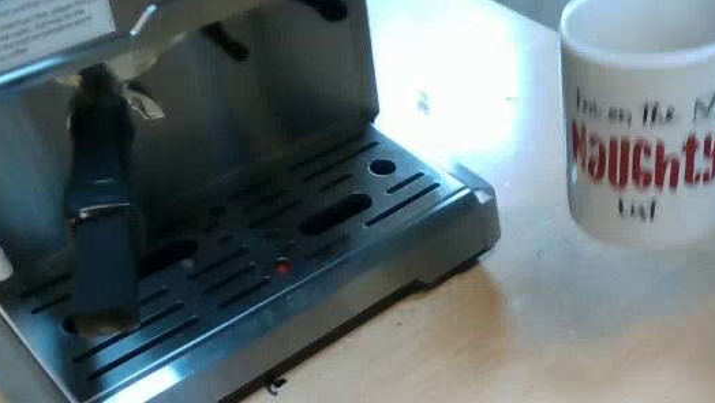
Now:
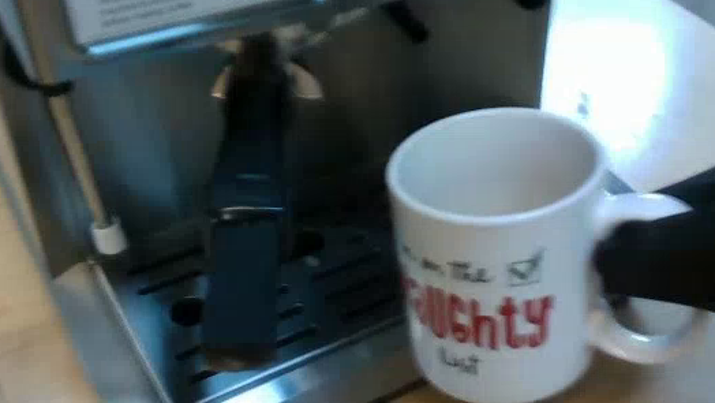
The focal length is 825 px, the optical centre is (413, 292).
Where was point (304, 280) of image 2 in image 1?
[183, 280]
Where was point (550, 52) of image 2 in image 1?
[391, 57]
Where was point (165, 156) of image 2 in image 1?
[37, 188]
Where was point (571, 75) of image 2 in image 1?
[411, 75]
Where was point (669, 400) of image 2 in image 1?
[518, 335]
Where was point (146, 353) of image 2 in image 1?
[44, 360]
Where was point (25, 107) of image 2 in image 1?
out of view
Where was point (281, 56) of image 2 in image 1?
[118, 84]
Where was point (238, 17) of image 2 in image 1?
[69, 55]
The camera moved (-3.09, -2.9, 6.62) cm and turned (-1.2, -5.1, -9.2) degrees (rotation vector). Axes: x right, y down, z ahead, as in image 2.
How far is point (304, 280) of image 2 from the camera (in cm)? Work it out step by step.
In image 1: (183, 280)
Lens distortion: small
With the camera's turn undone = (183, 280) rotated by (1.2, 5.1, 9.2) degrees = (266, 233)
Parallax in y = 233 - 280 = -47 px
Pixels from centre = 233 - 292 = -59 px
Depth = (focal length × move down - pixels from centre × move ahead) / parallax = (825 × (-2.9) - (-59) × 6.62) / (-47) = (-2392.5 - (-390.58)) / (-47) = -2001.92 / (-47) = 42.6 cm
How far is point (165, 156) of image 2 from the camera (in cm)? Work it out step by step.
In image 1: (37, 188)
Lens distortion: small
With the camera's turn undone = (37, 188) rotated by (1.2, 5.1, 9.2) degrees = (143, 123)
Parallax in y = 123 - 156 = -33 px
Pixels from centre = 123 - 292 = -169 px
Depth = (focal length × move down - pixels from centre × move ahead) / parallax = (825 × (-2.9) - (-169) × 6.62) / (-33) = (-2392.5 - (-1118.78)) / (-33) = -1273.72 / (-33) = 38.6 cm
